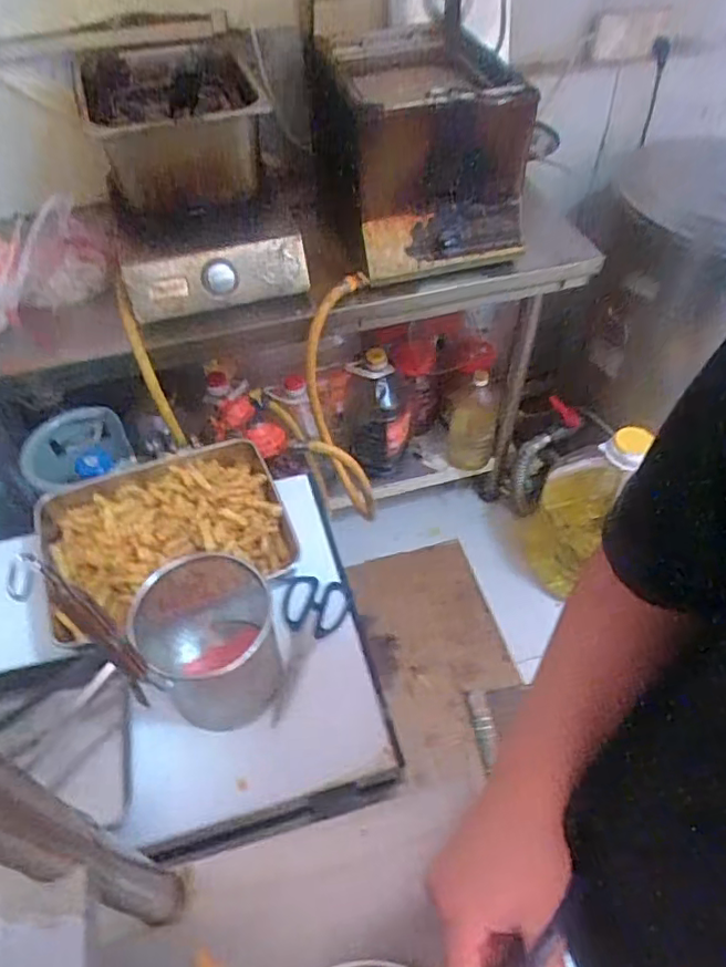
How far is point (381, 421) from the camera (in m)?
1.438
